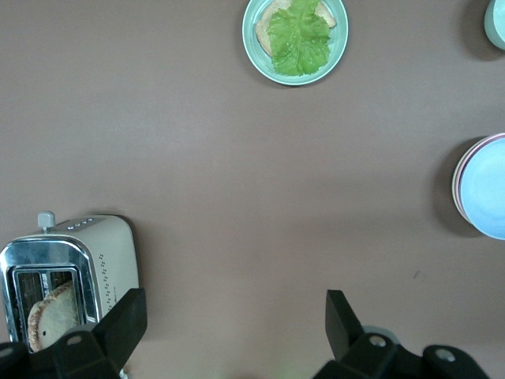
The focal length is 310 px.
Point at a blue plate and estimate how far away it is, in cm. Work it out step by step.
Pixel: (485, 190)
Edges: (482, 147), (482, 232)
Size in the image = 232 − 147 = 85 px
Real size ≈ 16.4 cm
Depth = focal length × real size ÷ size in the image = 310 × 16.4 ÷ 85 = 59.8 cm
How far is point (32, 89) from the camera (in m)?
0.61
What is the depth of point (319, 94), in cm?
60.5
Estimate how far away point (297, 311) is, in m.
0.67
